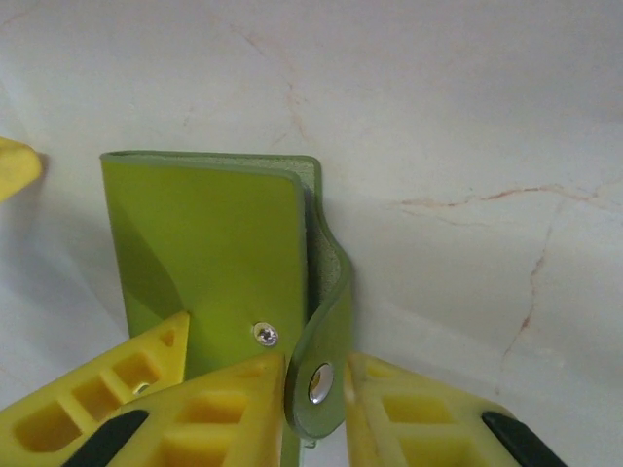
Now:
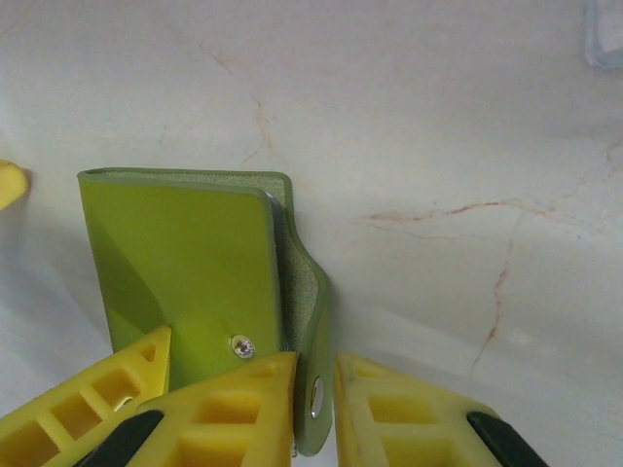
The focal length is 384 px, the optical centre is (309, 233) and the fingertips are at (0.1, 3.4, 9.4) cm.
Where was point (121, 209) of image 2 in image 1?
[145, 191]
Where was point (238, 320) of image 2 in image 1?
[262, 307]
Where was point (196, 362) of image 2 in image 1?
[215, 349]
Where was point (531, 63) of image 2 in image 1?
[582, 43]
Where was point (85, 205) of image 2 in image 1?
[106, 187]
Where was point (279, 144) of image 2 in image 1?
[310, 127]
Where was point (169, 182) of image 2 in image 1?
[195, 164]
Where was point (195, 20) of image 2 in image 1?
[226, 0]
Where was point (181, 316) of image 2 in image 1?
[201, 303]
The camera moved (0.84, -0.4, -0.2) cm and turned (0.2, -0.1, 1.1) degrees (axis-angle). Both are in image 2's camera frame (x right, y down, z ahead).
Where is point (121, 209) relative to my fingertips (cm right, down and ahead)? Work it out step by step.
Same point in image 1: (145, 191)
Lens distortion: small
With the camera's turn undone = (145, 191) rotated by (-0.2, 0.1, -1.1) degrees = (145, 196)
Parallax in x = 145 - 121 = 24 px
Pixels from centre = 145 - 309 = -164 px
Depth = (focal length * move right - pixels from centre * move ahead) / parallax = (384 * 0.84 - (-164) * (-0.2)) / 24 = (322.56 - 32.8) / 24 = 289.76 / 24 = 12.1 cm
Right of the camera = (x - centre x) * depth / focal length = (121 - 309) * 12.1 / 384 = -5.9 cm
Down from the camera = (y - centre y) * depth / focal length = (209 - 233) * 12.1 / 384 = -0.8 cm
Offset = (right, down, depth) - fingertips = (-5.9, -0.8, 12.1) - (0.1, 3.4, 9.4) = (-6.0, -4.2, 2.7) cm
Would the fingertips close on that exact spot? no
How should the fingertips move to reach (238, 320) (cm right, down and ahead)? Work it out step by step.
Same point in image 1: (262, 307)
Lens distortion: small
With the camera's turn undone = (262, 307) rotated by (-0.2, 0.1, -1.1) degrees = (264, 309)
Parallax in x = 264 - 238 = 26 px
Pixels from centre = 264 - 309 = -45 px
Depth = (focal length * move right - pixels from centre * move ahead) / parallax = (384 * 0.84 - (-45) * (-0.2)) / 26 = (322.56 - 9) / 26 = 313.56 / 26 = 12.1 cm
Right of the camera = (x - centre x) * depth / focal length = (238 - 309) * 12.1 / 384 = -2.2 cm
Down from the camera = (y - centre y) * depth / focal length = (320 - 233) * 12.1 / 384 = 2.7 cm
Offset = (right, down, depth) - fingertips = (-2.2, 2.7, 12.1) - (0.1, 3.4, 9.4) = (-2.3, -0.7, 2.7) cm
Would the fingertips close on that exact spot? no
